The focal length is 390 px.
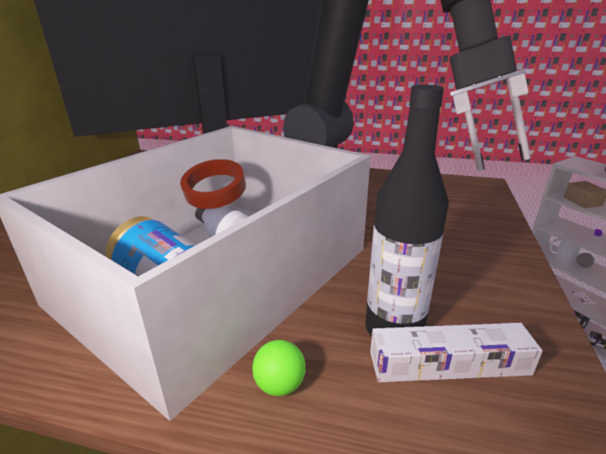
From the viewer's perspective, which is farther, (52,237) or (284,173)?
(284,173)

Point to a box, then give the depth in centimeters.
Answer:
[453, 352], 42.4 centimeters

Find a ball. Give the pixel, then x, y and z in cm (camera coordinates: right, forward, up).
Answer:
(279, 368), at (-2.4, 39.5, -14.3)

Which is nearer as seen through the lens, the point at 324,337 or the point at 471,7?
the point at 324,337

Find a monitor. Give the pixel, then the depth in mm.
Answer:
(177, 56), 842 mm

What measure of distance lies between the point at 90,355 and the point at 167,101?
1.946 ft

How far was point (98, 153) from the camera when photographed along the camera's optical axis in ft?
3.365

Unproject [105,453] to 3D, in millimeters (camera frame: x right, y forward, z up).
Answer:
(-599, 1194, -689)

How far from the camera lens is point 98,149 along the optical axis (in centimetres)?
102.1

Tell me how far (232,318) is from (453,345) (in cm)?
24.7

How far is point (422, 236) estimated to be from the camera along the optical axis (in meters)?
0.405

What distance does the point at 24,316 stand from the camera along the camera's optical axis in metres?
0.538

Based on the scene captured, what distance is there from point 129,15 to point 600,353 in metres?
1.986

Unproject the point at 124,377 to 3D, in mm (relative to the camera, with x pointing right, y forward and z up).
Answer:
(-199, 438, -168)

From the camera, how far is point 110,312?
37.7cm

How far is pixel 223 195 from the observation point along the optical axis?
57.4 cm

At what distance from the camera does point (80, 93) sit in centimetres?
80.3

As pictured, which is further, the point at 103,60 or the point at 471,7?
the point at 103,60

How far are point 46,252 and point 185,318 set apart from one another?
0.605 ft

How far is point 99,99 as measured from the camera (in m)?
0.821
